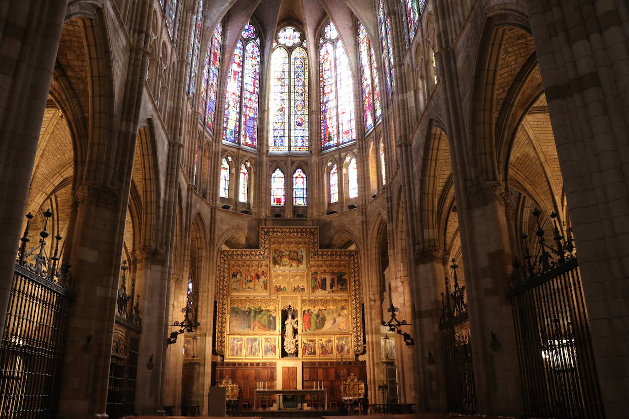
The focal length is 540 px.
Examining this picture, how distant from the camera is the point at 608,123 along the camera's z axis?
8.74 m

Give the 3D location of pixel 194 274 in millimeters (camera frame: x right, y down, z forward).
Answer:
(-6911, 3725, 30969)

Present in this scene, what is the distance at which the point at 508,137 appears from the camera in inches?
646

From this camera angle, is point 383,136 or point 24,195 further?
point 383,136

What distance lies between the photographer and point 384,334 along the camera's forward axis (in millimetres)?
28938

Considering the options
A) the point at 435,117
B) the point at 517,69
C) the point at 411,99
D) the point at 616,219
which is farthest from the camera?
the point at 411,99

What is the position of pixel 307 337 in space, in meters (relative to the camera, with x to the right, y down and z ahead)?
(-0.37, 7.04, 29.64)

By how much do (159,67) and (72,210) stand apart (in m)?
8.08

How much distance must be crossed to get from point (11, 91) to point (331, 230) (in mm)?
24616

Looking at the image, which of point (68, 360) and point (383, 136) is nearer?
point (68, 360)

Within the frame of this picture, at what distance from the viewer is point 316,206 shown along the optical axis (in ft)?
109

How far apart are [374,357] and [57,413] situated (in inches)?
726

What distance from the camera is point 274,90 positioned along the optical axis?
120 feet

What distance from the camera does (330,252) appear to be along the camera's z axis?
102 feet

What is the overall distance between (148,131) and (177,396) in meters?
11.8

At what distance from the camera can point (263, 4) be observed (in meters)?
36.7

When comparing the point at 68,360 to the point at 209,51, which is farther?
the point at 209,51

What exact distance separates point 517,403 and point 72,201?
12592 mm

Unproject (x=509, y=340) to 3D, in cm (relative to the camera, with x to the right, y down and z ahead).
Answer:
(484, 324, 1334)

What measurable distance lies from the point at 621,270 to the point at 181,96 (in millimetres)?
19329

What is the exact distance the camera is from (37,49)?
951 cm

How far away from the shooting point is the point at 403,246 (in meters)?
26.3

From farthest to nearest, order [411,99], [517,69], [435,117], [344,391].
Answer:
[344,391]
[411,99]
[435,117]
[517,69]
